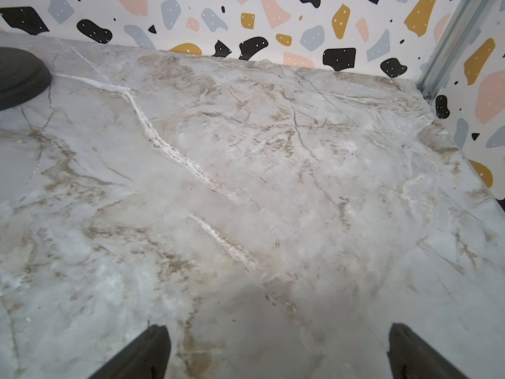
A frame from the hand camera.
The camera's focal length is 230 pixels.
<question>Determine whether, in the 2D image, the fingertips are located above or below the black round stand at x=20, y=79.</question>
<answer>Below.</answer>
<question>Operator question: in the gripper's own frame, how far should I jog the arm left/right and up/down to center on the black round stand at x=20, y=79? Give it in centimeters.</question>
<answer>Left by 27.8 centimeters, up by 8.9 centimeters.</answer>
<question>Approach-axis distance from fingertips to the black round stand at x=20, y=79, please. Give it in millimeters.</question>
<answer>209 millimeters.</answer>
